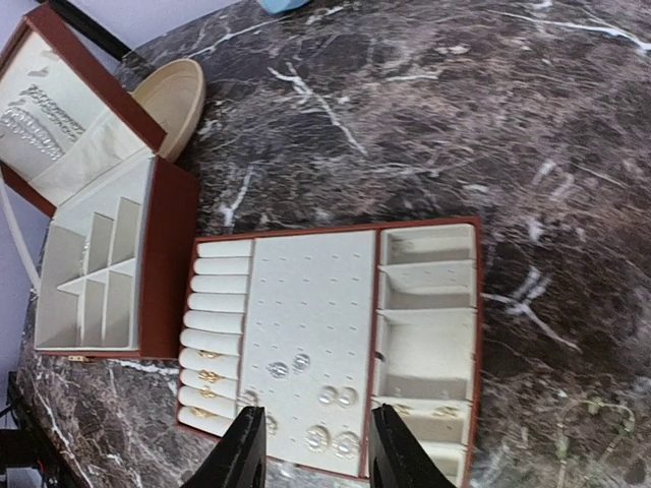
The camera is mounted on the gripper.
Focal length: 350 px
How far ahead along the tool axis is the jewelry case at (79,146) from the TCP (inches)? 9.3 in
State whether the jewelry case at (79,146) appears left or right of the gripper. left
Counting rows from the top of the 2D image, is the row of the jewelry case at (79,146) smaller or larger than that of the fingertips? smaller
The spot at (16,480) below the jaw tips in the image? yes
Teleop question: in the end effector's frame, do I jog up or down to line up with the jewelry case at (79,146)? up
